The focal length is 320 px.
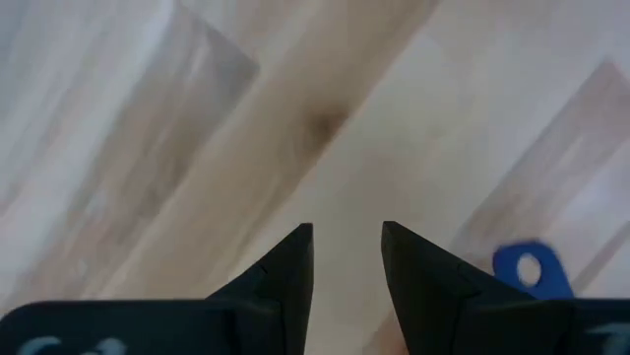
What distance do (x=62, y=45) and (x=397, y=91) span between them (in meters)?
0.136

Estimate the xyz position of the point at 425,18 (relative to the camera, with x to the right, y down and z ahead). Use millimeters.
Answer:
(48, -72, 141)

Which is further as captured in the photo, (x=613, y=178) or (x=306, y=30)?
(x=613, y=178)

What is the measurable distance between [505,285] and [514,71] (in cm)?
13.2

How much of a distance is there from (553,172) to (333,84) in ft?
0.435

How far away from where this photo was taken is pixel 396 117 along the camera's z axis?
14.9 centimetres

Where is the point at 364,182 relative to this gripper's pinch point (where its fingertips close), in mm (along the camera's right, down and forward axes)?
(12, -18, 45)

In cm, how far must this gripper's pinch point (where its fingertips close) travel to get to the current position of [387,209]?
5.6

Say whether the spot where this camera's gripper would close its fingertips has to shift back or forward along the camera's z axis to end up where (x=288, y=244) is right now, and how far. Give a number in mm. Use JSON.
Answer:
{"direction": "back", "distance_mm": 24}

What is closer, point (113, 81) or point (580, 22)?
point (113, 81)

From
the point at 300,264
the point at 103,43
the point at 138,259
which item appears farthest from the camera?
the point at 138,259

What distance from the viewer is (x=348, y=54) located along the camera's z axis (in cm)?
13.9

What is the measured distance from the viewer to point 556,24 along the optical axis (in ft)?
0.503

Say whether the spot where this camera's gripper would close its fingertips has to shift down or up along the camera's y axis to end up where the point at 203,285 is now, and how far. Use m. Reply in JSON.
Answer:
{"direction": "down", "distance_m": 0.031}

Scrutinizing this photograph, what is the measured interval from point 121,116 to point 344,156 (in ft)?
0.313

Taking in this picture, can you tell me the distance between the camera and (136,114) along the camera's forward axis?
5.08 inches

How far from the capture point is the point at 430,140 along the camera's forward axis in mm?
155

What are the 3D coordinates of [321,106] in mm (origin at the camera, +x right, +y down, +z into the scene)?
(2, -33, 142)

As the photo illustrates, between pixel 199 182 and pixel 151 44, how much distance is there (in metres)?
0.058

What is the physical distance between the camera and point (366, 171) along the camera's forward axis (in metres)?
0.153

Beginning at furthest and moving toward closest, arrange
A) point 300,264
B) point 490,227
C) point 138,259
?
point 490,227 → point 138,259 → point 300,264

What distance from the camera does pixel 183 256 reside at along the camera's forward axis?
14.6 centimetres

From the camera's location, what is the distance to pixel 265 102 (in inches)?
5.40

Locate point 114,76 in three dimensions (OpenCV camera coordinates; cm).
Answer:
(-8.0, -4.1, 12.4)

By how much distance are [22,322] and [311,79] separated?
0.123m

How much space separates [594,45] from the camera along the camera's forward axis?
0.523 feet

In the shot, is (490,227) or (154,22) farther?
(490,227)
